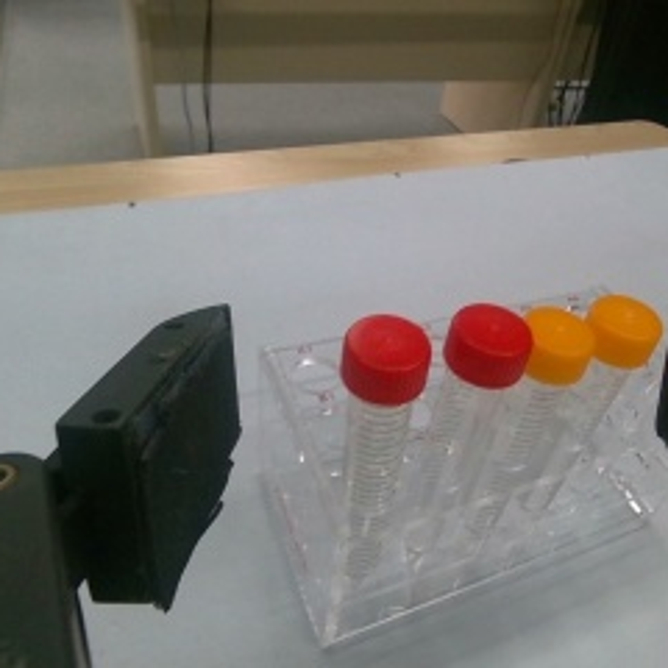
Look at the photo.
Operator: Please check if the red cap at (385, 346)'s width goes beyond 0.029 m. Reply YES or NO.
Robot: NO
